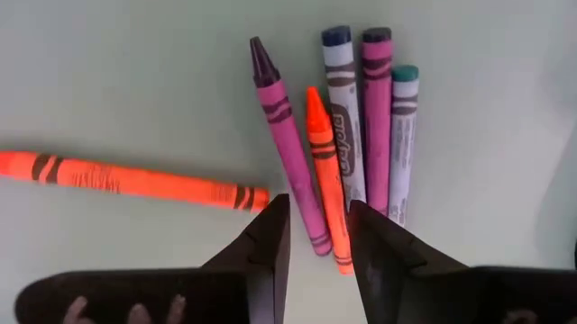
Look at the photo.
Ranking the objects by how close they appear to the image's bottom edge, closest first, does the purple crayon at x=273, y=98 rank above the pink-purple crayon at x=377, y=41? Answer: yes
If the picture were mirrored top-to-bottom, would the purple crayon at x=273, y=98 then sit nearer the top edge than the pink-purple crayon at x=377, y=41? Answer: yes
